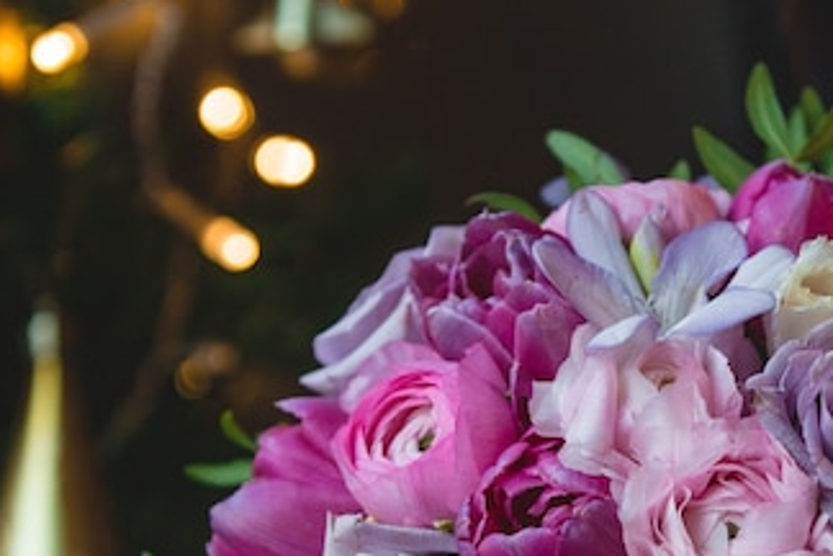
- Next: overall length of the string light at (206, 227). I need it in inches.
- 1.5 inches
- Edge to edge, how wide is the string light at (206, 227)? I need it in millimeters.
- 11 millimeters
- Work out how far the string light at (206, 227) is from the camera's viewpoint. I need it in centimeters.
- 79.1 centimeters
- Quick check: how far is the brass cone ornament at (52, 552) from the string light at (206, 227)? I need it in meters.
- 0.115 meters
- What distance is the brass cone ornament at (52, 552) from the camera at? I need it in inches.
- 29.1 inches
